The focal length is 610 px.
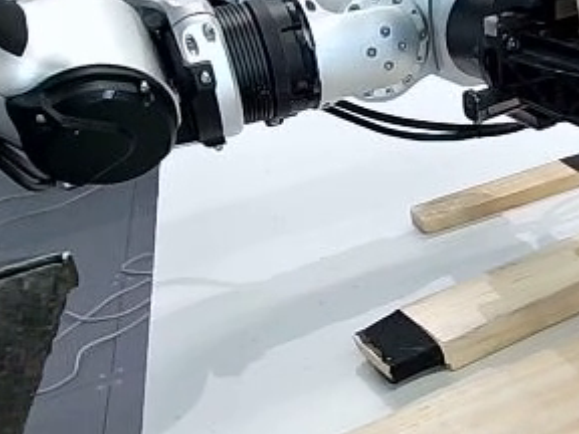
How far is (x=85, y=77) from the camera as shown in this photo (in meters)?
0.269

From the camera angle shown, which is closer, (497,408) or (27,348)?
(27,348)

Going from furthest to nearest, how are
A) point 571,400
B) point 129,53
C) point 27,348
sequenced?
point 129,53 > point 571,400 > point 27,348

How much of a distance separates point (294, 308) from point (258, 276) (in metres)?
0.050

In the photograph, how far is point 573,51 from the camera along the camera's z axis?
21.2cm

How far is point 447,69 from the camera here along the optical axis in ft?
1.062

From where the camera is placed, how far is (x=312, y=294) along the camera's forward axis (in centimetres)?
35.5

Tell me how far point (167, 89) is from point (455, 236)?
0.188 metres

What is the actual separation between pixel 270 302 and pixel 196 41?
149 millimetres

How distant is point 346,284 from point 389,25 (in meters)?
0.145

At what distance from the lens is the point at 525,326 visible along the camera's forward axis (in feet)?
0.881

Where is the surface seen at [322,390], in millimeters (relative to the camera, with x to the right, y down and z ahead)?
(16, 81, 283)

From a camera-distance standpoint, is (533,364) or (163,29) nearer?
(533,364)

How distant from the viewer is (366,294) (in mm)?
340

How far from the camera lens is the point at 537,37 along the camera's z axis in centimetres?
22.9

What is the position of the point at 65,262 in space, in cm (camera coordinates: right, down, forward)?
(-3.3, 0.7, 9.9)

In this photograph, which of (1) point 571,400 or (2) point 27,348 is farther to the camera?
(1) point 571,400

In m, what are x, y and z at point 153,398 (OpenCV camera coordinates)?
(-0.066, 0.090, 0.313)

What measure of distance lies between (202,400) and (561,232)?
0.221 m

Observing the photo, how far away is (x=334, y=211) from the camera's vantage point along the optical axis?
17.19 inches

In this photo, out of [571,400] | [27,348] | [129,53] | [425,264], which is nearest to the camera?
[27,348]

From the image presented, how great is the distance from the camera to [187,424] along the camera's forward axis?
0.289 meters

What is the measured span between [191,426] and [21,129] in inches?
5.81
